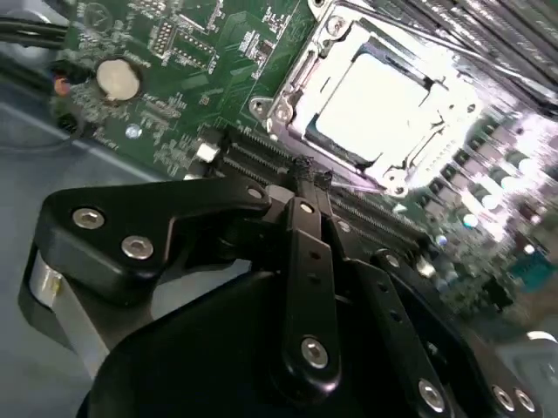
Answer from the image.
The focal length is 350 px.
**Question:** Could you work out the distance between the spot at column 334, row 399 and the spot at column 228, row 64 in mm? Format: JSON
**Answer:** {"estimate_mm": 134}

**Question:** Could you work out the distance between the spot at column 71, row 100 and the spot at column 404, row 291 in mm? Format: JSON
**Answer:** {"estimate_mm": 164}

**Question:** Could you work out the distance between the spot at column 438, row 55 and the spot at column 91, row 331 in mm? Format: JSON
**Answer:** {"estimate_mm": 156}

**Question:** depth of the spot at column 404, row 291
I need it in mm. Format: JSON
**Answer:** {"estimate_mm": 105}

**Question:** Which is at less depth: the spot at column 228, row 64 or the spot at column 233, row 252? Format: JSON
**Answer:** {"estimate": "spot at column 233, row 252"}

**Question:** i need the depth for the spot at column 438, row 55
I need it in mm. Format: JSON
**Answer:** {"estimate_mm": 144}

